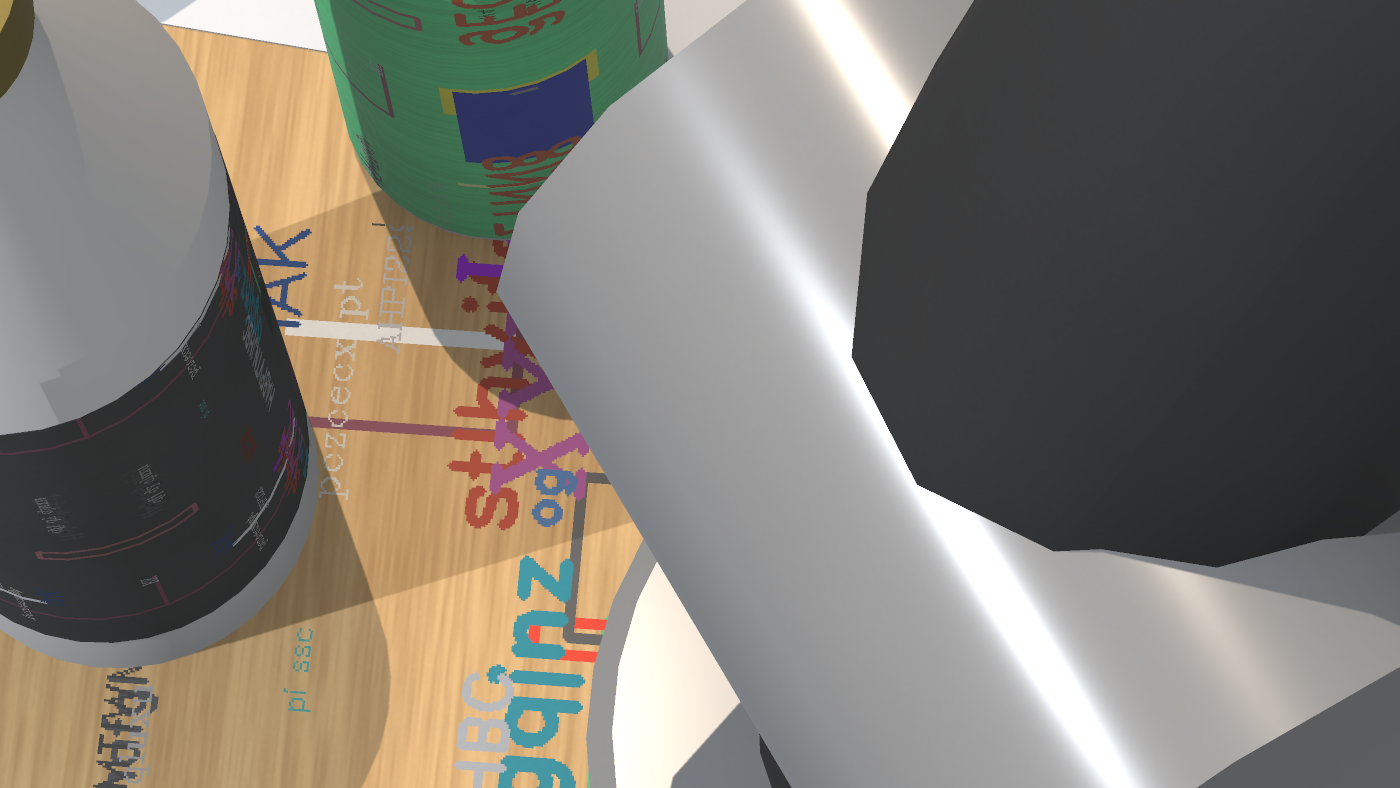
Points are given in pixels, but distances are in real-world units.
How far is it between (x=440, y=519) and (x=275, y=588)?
1.11 inches

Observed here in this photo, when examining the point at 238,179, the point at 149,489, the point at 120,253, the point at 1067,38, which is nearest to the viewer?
the point at 1067,38

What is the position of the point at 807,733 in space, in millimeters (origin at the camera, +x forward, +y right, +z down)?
(523, 12, 39)

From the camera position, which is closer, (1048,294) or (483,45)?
(1048,294)

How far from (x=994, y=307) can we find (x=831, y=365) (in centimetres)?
3.5

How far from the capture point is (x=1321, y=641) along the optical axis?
1.611 feet

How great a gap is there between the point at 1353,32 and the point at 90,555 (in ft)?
0.95

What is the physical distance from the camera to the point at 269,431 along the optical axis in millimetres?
672

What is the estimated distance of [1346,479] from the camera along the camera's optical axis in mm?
481

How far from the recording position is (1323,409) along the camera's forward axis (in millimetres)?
465

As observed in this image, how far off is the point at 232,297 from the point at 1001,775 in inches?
6.59

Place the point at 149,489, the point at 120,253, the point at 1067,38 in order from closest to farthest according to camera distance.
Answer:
the point at 1067,38
the point at 120,253
the point at 149,489

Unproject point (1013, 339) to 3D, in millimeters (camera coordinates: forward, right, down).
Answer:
(478, 33, -6)

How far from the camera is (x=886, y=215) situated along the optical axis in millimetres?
502

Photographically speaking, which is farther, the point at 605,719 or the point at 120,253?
the point at 605,719

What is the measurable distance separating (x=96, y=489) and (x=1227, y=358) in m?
0.22

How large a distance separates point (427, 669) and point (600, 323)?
0.19 m

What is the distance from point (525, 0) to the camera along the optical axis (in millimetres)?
646

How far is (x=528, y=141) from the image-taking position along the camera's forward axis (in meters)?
0.69

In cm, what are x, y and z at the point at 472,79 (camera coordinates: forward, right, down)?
(67.0, -3.3, -4.6)

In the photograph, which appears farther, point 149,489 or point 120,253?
point 149,489

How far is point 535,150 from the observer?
0.70 meters

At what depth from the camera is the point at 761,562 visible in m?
0.52
